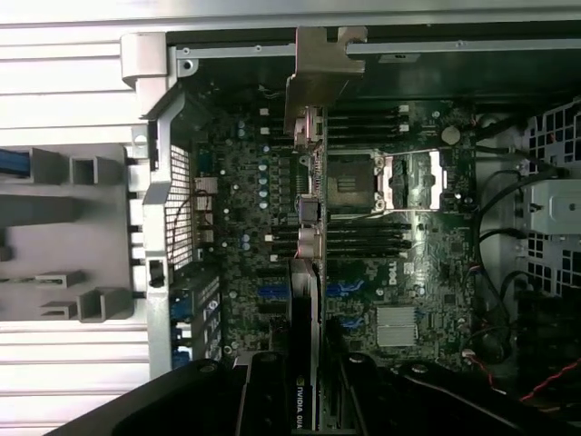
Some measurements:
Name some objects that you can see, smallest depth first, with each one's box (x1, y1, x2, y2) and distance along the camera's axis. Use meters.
1. black cable: [473, 168, 559, 323], 0.326 m
2. black cable: [474, 144, 556, 172], 0.372 m
3. black cable: [499, 271, 538, 302], 0.375 m
4. green motherboard: [197, 101, 476, 368], 0.389 m
5. black cable: [473, 92, 578, 142], 0.399 m
6. black cable: [479, 228, 527, 243], 0.403 m

